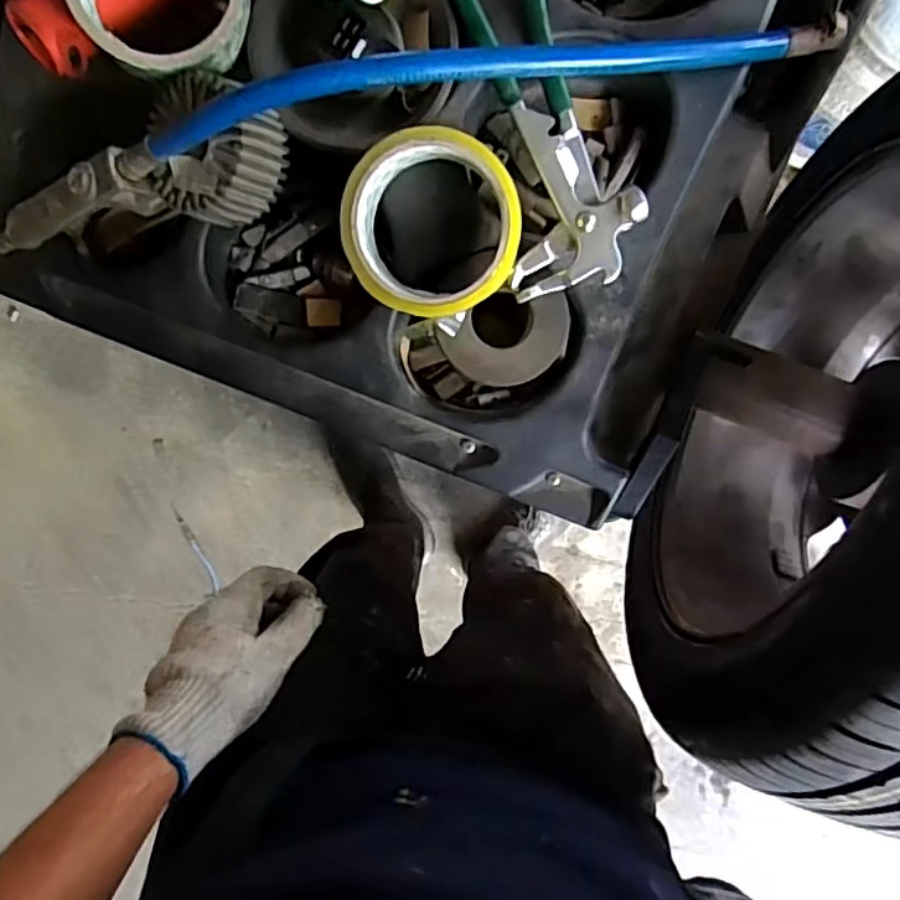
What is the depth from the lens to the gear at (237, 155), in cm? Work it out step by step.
Opposite edges: (218, 74), (218, 225)
Physical size parallel to the image plane ≈ 7.9 cm
Size in the image = 225 − 74 = 151 px
Focal length ≈ 700 px
Distance from the camera = focal length × physical size ÷ size in the image = 700 × 7.9 ÷ 151 = 36.6 cm
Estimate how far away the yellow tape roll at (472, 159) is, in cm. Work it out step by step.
Opposite edges: (432, 125), (434, 319)
Physical size parallel to the image plane ≈ 10.5 cm
Size in the image = √((434 − 432)² + (319 − 125)²) = 194 px
Distance from the camera = focal length × physical size ÷ size in the image = 700 × 10.5 ÷ 194 = 37.9 cm
